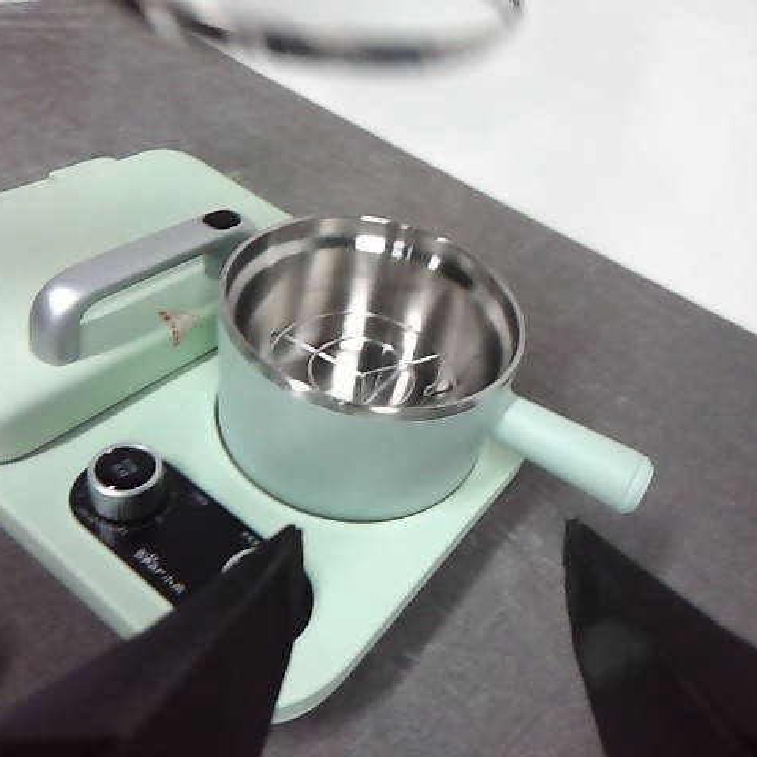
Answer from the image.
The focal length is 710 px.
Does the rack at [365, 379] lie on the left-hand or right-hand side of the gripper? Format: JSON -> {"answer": "left"}
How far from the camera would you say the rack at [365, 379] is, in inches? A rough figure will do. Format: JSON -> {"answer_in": 16}
